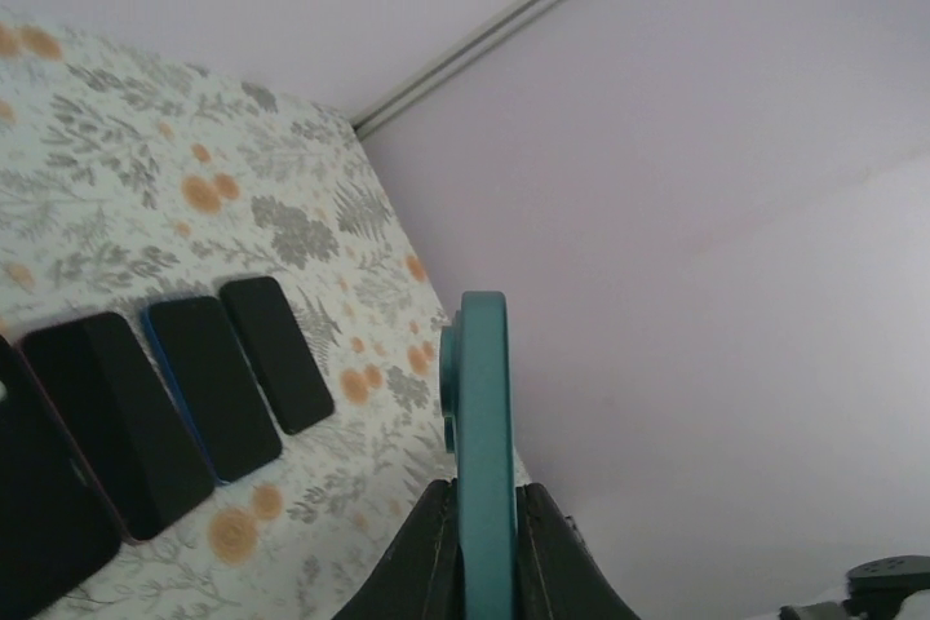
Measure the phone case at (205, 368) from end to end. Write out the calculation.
True size ≈ 14.4 cm
Opposite edges: (175, 300), (250, 470)
Apparent size = √((250 − 175)² + (470 − 300)²) = 186 px
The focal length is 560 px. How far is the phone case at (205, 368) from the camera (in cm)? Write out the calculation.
Distance = focal length × true size / apparent size = 560 × 14.4 / 186 = 43.4 cm
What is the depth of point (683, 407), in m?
0.833
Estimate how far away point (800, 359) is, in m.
0.771
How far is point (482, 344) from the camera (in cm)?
8.7
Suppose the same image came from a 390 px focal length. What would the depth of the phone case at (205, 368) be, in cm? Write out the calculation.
Distance = focal length × true size / apparent size = 390 × 14.4 / 186 = 30.2 cm
